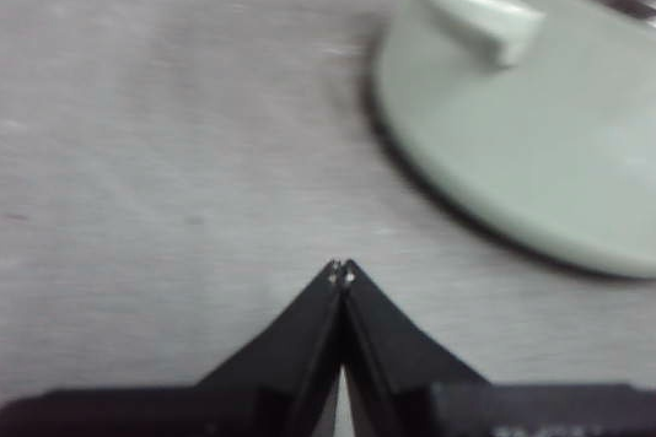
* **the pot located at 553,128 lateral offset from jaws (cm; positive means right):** 9.1
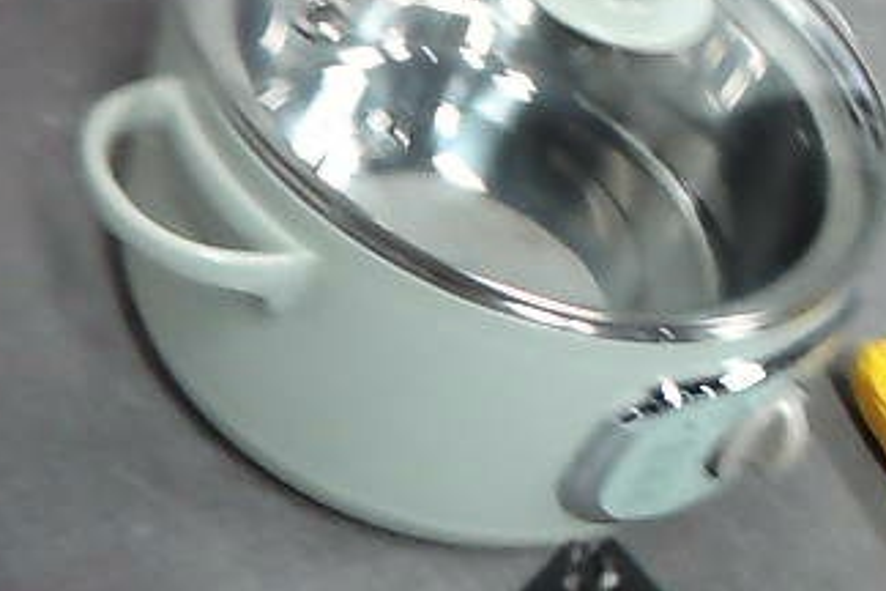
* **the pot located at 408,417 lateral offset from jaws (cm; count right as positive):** -5.1
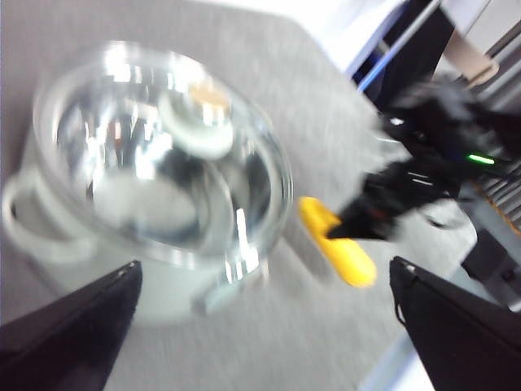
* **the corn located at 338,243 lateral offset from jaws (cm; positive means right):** 9.2
